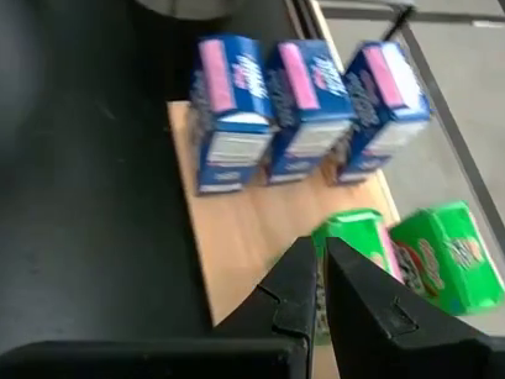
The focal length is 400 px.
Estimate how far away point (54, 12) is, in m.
0.43
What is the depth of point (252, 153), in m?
0.28
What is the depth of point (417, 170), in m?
1.58
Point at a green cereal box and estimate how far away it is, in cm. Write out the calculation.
Pixel: (446, 264)
Edge pixels: (420, 210), (468, 314)
Size in pixels = √((468 − 420)² + (314 − 210)²) = 115 px
Physical size ≈ 7.3 cm
Depth = focal length × physical size ÷ size in pixels = 400 × 7.3 ÷ 115 = 25.4 cm
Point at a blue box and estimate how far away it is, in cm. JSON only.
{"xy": [230, 117], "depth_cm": 24.7}
